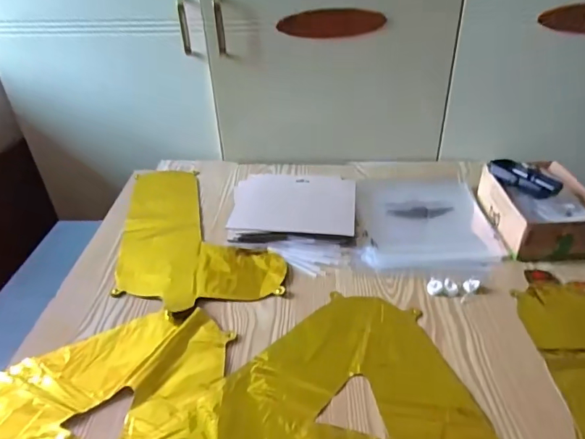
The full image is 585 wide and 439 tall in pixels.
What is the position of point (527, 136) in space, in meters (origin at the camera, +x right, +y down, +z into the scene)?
(0.578, -0.204, 1.076)

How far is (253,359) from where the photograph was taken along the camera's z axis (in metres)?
0.523

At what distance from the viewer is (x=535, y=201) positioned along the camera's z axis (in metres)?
0.673

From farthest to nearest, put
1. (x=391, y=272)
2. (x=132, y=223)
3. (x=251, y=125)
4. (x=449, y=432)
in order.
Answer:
(x=251, y=125)
(x=132, y=223)
(x=391, y=272)
(x=449, y=432)

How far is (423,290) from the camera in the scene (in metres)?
0.610

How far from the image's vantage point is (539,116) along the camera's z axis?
104.2 cm

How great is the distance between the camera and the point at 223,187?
34.17 inches

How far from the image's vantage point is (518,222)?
25.10 inches

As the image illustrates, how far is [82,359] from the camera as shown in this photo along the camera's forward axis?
0.530 metres

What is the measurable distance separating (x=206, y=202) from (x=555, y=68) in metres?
0.824

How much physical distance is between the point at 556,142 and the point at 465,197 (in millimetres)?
425

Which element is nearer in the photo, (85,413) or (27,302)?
(85,413)

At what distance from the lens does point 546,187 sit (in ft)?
2.213

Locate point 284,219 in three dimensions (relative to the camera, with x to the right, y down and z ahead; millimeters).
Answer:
(-13, 1, 740)

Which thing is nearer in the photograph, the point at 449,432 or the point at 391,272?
the point at 449,432

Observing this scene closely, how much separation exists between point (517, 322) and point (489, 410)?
5.66 inches

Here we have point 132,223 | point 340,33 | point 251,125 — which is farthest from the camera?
point 251,125

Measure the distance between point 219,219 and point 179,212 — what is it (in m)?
0.081

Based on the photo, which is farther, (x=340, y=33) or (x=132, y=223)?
(x=340, y=33)

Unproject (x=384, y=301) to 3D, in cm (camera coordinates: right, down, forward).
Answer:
(12.6, 11.2, 59.5)

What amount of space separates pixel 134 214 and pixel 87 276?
0.523ft

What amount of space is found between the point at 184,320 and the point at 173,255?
14.0 centimetres

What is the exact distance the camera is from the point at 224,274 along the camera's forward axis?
25.44 inches
